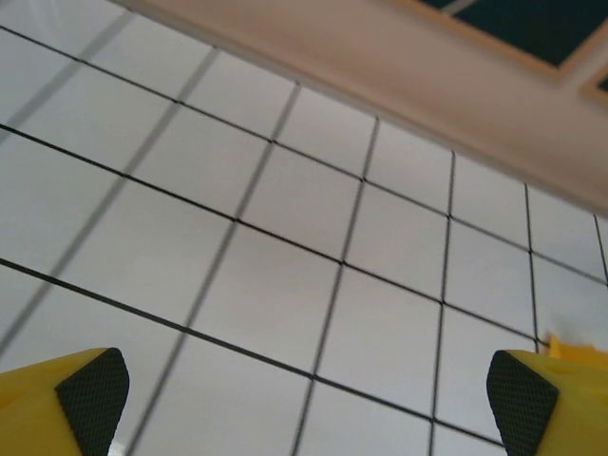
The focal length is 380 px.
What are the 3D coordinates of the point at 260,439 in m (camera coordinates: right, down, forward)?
(-0.028, 0.140, 0.249)

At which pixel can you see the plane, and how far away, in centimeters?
[572,351], 34.7 centimeters

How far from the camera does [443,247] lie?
372 millimetres

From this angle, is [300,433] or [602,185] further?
[602,185]

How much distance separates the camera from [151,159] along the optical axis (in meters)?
0.330

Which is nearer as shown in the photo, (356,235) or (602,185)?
(356,235)

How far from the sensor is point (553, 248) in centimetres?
41.6

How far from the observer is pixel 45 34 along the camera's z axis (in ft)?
1.195

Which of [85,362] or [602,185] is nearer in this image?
[85,362]

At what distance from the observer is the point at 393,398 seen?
28.7cm

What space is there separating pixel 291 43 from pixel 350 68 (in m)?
0.074

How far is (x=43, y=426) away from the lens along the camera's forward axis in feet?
0.218

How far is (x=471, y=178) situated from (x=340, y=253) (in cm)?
20.5

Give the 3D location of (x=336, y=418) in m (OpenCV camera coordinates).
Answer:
(0.025, 0.135, 0.269)

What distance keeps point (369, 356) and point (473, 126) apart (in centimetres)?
31.1

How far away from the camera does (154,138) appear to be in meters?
0.341

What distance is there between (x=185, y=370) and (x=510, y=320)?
11.53 inches

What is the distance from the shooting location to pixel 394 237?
0.362 metres
